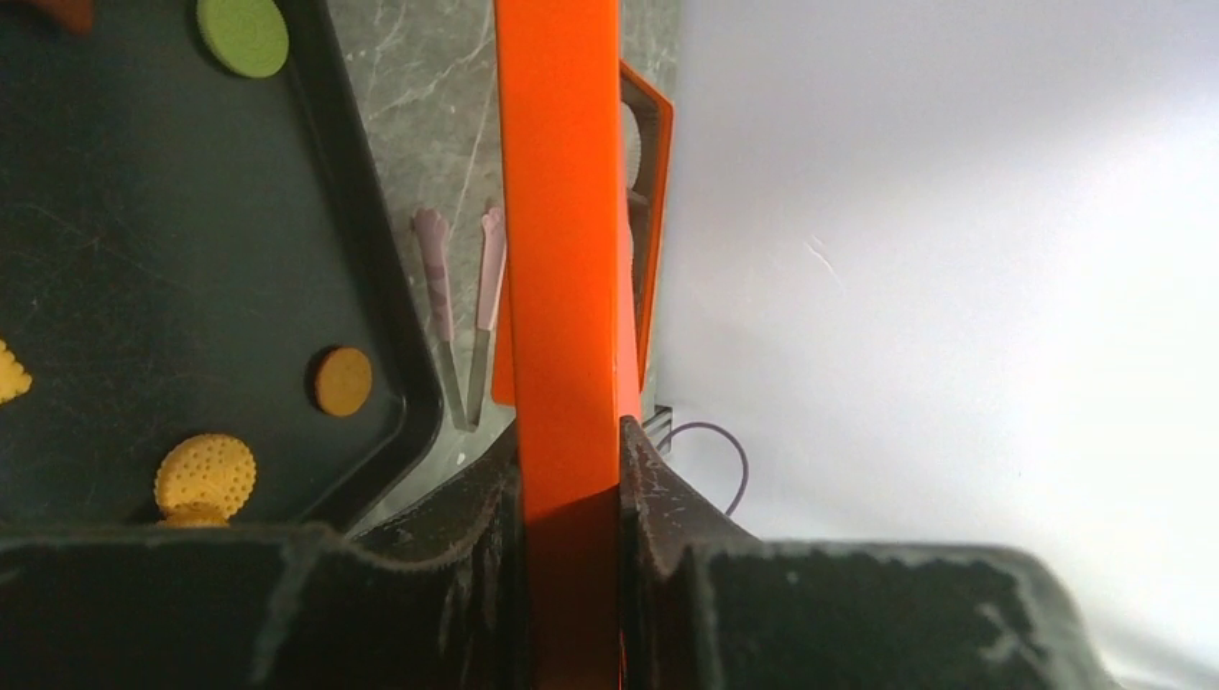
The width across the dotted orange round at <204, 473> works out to 5 centimeters.
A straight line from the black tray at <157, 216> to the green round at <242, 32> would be 10 centimeters long.
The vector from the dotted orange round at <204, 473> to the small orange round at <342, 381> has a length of 10 centimeters.
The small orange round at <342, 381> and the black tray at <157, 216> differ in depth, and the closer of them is the black tray.
